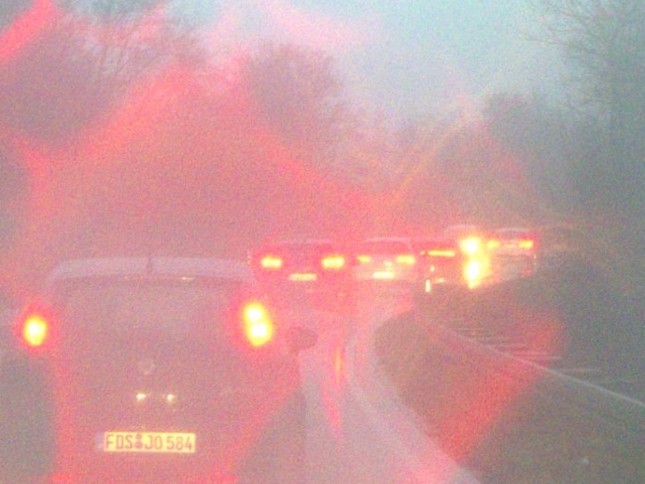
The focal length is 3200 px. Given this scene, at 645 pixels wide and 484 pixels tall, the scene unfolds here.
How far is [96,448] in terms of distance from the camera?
15452 mm

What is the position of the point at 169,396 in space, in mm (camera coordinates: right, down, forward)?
(-739, 741, 15441)

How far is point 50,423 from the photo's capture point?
15.5 m

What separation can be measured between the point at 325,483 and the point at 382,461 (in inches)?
11.6

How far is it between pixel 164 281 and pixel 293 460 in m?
1.19

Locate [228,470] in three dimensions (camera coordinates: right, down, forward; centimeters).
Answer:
(-46, 110, 1549)

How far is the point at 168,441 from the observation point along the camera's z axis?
1544 cm

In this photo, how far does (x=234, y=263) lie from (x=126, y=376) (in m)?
0.83

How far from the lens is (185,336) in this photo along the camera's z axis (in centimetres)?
1552

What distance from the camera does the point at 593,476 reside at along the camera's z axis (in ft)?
67.0

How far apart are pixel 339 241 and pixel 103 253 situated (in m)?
42.1

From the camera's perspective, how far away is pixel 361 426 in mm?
15521

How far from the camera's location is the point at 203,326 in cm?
1552

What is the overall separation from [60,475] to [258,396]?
1.03 metres

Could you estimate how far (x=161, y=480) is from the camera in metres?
15.4

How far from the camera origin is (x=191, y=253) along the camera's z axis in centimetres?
1566

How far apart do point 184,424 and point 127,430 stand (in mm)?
278

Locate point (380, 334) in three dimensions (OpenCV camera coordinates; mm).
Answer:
(1047, 1665, 57648)
